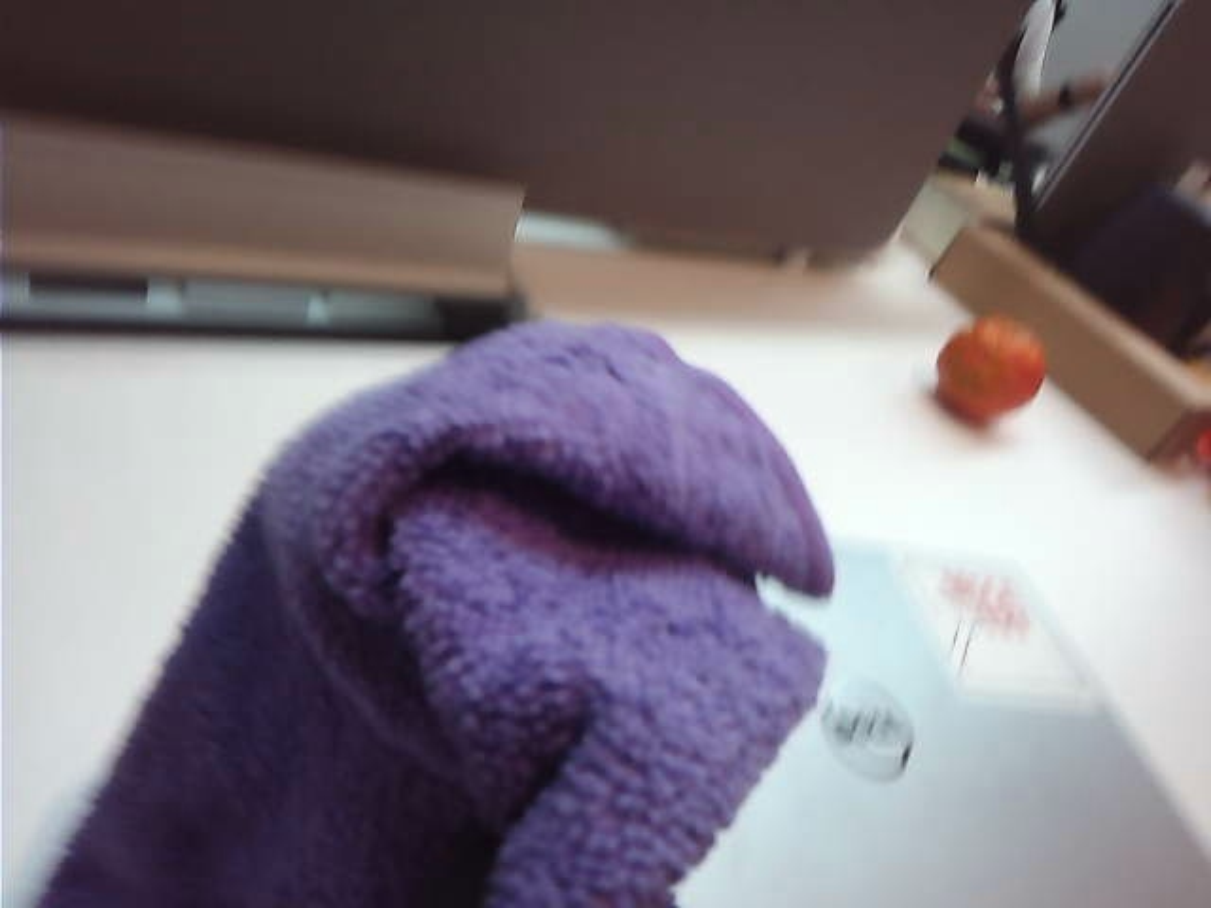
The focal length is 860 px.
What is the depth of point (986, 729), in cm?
39.4
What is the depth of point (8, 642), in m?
0.286
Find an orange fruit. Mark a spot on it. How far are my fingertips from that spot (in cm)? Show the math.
Where the fingertips would meet: pixel (537, 800), depth ≈ 9.5 cm
Orange fruit: pixel (988, 369), depth ≈ 67.0 cm
Forward = object depth − fingertip depth = 67.0 − 9.5 = 57.5 cm
Right of the fingertips ≈ 29.4 cm
Down from the fingertips ≈ -10.5 cm
Total distance = √(forward² + right² + down²) = √(57.5² + 29.4² + (-10.5)²) = 65.4 cm
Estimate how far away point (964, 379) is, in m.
0.682
